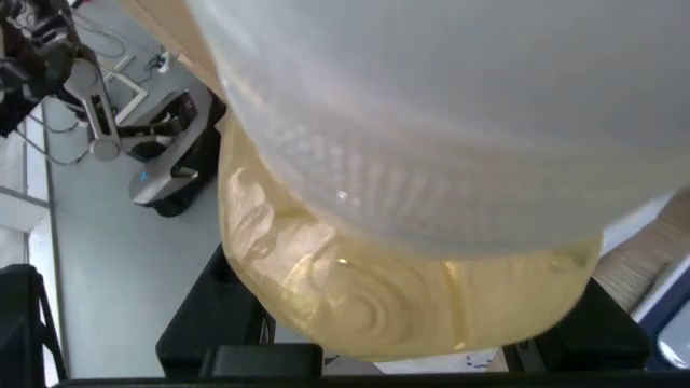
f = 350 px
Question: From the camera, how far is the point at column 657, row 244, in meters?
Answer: The depth is 0.282 m.

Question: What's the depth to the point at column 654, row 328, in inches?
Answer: It's 8.5 in away.

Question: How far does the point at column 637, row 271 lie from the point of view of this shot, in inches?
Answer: Approximately 11.0 in.

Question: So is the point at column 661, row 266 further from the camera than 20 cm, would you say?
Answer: Yes.

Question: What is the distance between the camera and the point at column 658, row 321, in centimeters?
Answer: Approximately 21.7 cm.

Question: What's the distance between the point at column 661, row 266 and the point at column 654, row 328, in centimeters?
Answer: My estimate is 8.4 cm.

